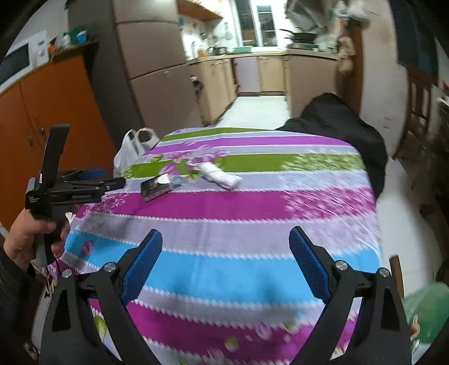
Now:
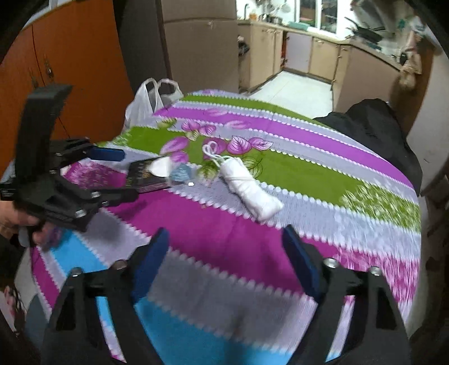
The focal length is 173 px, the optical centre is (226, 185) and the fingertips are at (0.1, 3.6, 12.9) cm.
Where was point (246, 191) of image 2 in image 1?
[218, 176]
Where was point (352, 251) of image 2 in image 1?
[297, 191]
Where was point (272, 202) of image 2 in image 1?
[234, 177]
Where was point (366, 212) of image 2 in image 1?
[302, 169]
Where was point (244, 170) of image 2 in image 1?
[215, 166]
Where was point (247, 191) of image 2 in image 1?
[218, 176]
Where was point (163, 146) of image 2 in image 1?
[159, 171]
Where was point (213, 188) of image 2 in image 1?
[199, 183]
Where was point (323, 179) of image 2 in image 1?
[268, 160]
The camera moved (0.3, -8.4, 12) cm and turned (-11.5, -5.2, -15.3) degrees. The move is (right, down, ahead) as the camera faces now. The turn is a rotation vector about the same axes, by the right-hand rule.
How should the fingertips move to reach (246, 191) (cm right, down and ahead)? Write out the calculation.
In image 1: (218, 176)
Lens distortion: small
Without the rotation = (218, 176) rotated by (11.5, 5.2, 15.3) degrees = (241, 141)
Parallax in y = 141 - 191 = -50 px
Pixels from centre = 141 - 185 = -44 px
Depth = (focal length * move down - pixels from centre * move ahead) / parallax = (173 * (-8.4) - (-44) * 12) / (-50) = (-1453.2 - (-528)) / (-50) = -925.2 / (-50) = 18.5 cm
Right of the camera = (x - centre x) * depth / focal length = (246 - 226) * 18.5 / 173 = 2.1 cm
Down from the camera = (y - centre y) * depth / focal length = (191 - 185) * 18.5 / 173 = 0.6 cm
Offset = (right, down, depth) - fingertips = (2.1, 0.6, 18.5) - (0.1, 3.6, 12.9) = (2.0, -3.0, 5.6) cm
Between the fingers? no
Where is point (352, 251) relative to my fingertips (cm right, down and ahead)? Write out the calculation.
In image 1: (297, 191)
Lens distortion: too large to triangulate
Depth: about 14.5 cm
Right of the camera: about 14.2 cm
Down from the camera: about 7.5 cm
Offset = (right, down, depth) - fingertips = (14.2, 7.5, 14.5) - (0.1, 3.6, 12.9) = (14.1, 3.9, 1.6) cm
Between the fingers? no
